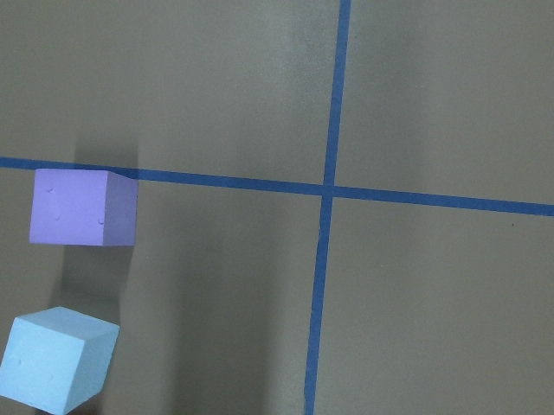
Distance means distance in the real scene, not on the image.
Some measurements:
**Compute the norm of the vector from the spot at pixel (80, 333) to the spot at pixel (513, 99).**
429 millimeters

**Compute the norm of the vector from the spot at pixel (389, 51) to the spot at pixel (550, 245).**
229 millimeters

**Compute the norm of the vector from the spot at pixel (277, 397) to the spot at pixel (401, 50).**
339 millimeters

